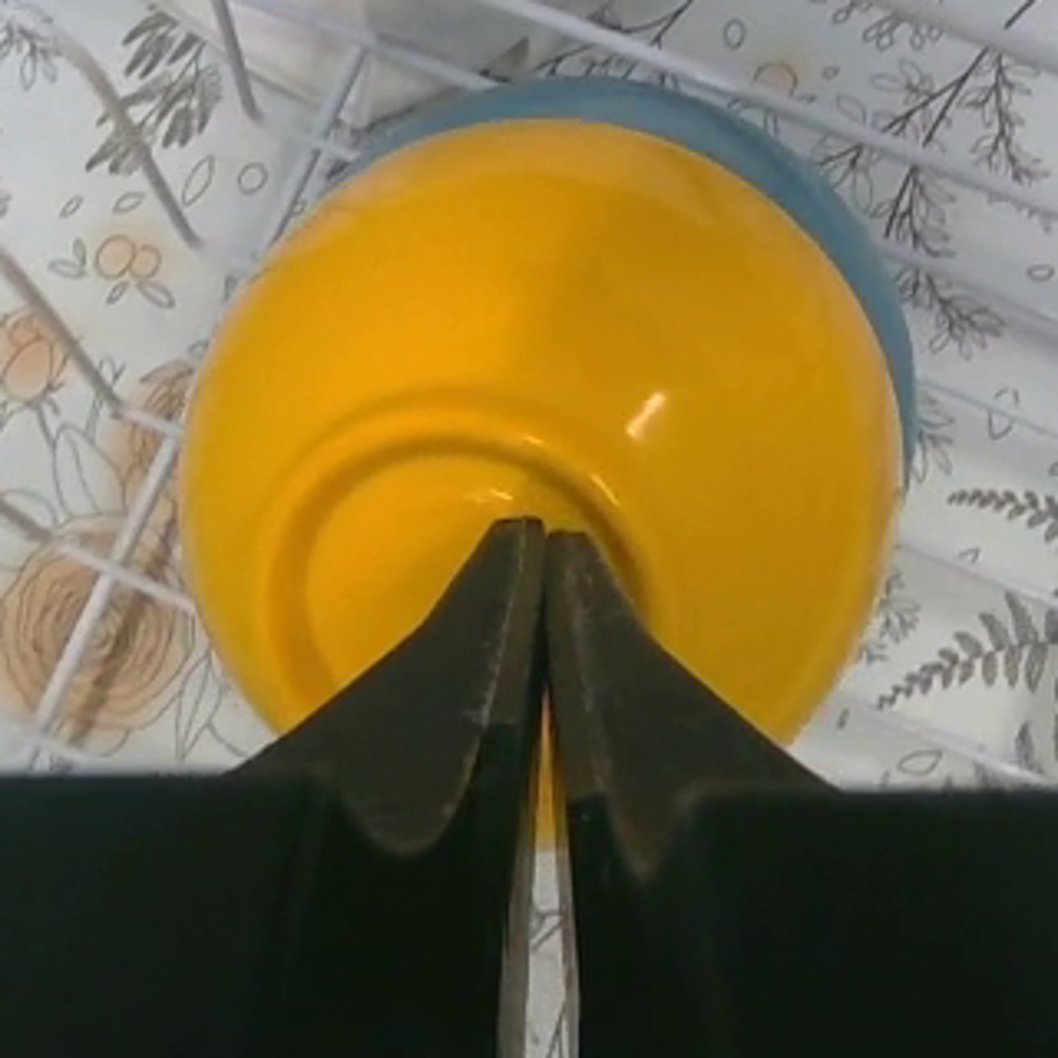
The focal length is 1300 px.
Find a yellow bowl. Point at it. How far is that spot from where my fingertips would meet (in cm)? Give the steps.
Where the fingertips would meet: pixel (543, 556), depth ≈ 14.9 cm
Yellow bowl: pixel (557, 319), depth ≈ 15.4 cm
Ahead = object depth - fingertip depth = 15.4 - 14.9 = 0.5 cm
Right of the fingertips ≈ 0.2 cm
Down from the fingertips ≈ -2.7 cm
Straight-line distance = √(ahead² + right² + down²) = √(0.5² + 0.2² + (-2.7)²) = 2.8 cm
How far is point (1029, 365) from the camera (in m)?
0.258
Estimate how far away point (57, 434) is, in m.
0.260
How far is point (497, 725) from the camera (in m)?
0.089
